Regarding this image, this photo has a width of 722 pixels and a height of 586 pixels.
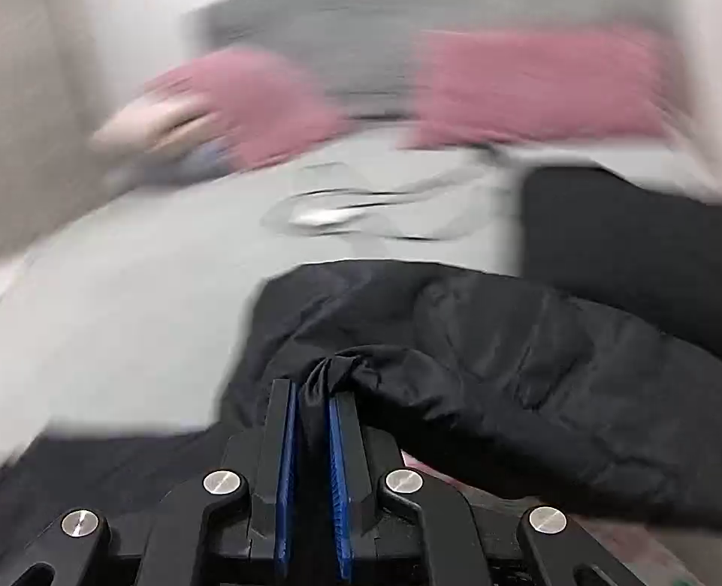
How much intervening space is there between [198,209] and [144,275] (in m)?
0.328

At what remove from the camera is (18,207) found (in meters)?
1.608

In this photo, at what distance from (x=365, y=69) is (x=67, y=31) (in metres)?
1.564

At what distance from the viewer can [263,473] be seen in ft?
0.260

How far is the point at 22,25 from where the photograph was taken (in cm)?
143.0

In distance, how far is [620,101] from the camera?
832 millimetres

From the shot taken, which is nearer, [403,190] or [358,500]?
[358,500]

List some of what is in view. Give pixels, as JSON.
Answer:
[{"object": "jacket", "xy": [539, 392]}]

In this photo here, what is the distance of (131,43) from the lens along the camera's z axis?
5.531ft

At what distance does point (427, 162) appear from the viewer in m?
0.898

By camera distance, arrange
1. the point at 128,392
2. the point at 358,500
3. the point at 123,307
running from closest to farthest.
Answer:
the point at 358,500 < the point at 128,392 < the point at 123,307

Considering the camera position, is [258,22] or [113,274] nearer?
[113,274]

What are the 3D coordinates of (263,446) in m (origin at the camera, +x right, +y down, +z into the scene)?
(-0.019, 0.030, 0.086)

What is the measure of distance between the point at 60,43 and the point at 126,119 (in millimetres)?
994

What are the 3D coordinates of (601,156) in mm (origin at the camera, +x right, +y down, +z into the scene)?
(483, -263, 808)

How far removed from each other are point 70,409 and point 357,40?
1246 millimetres

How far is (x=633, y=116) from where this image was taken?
0.824 meters

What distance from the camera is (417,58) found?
117.4 centimetres
